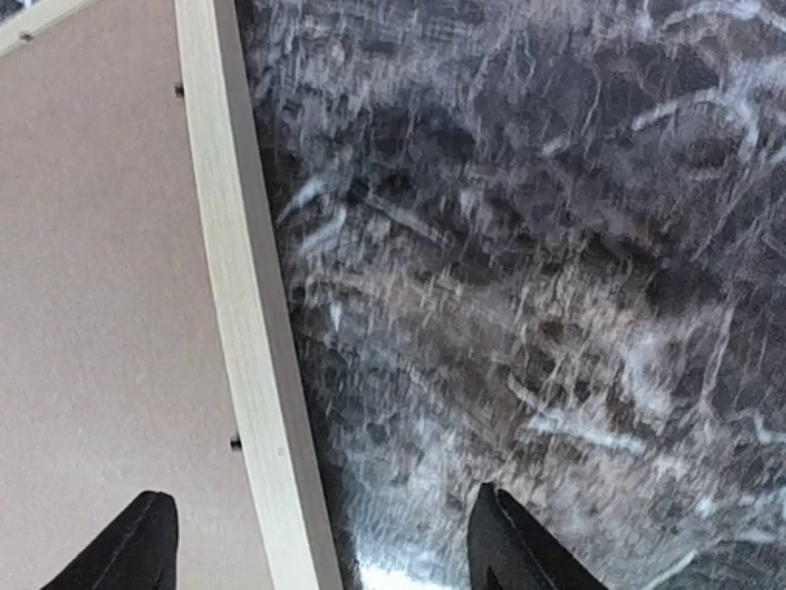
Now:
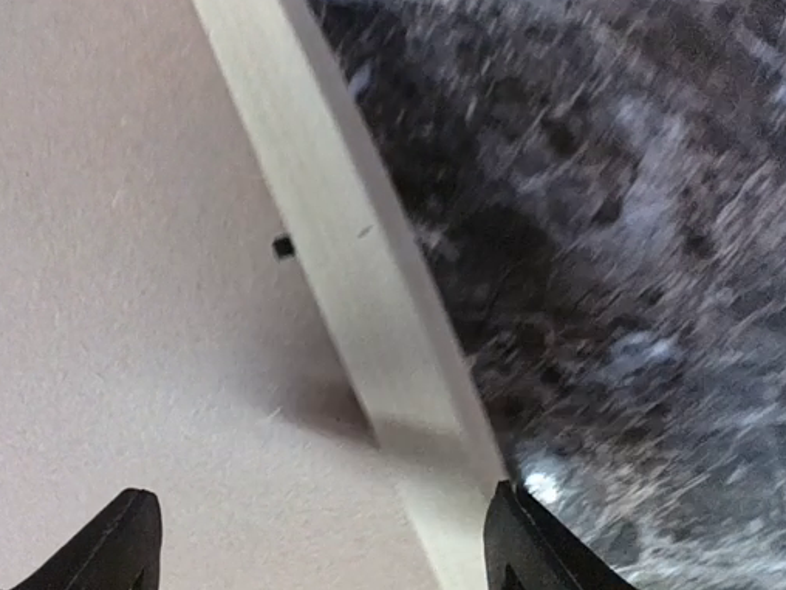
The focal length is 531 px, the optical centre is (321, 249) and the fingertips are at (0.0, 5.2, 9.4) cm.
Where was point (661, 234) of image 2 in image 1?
[432, 495]
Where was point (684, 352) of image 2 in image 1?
[441, 560]
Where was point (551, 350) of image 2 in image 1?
[357, 546]
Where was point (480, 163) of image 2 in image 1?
[330, 439]
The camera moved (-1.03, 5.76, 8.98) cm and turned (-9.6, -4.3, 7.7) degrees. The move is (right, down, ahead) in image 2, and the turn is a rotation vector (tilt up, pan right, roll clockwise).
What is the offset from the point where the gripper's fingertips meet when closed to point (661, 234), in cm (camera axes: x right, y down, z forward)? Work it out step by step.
In image 1: (432, 495)
Lens distortion: too large to triangulate
Estimated depth ≈ 10.3 cm
Right of the camera ≈ 7.7 cm
Down from the camera ≈ -0.3 cm
From the fingertips = (right, down, depth) - fingertips = (7.7, -0.3, 10.3) - (0.0, 5.2, 9.4) = (7.7, -5.5, 0.9) cm
Would closing now pinch that exact spot? no
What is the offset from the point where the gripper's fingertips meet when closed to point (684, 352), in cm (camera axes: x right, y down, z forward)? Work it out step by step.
In image 1: (441, 560)
Lens distortion: too large to triangulate
Estimated depth ≈ 10.3 cm
Right of the camera ≈ 8.5 cm
Down from the camera ≈ 2.4 cm
From the fingertips = (right, down, depth) - fingertips = (8.5, 2.4, 10.3) - (0.0, 5.2, 9.4) = (8.5, -2.8, 0.9) cm
Would closing now pinch that exact spot? no
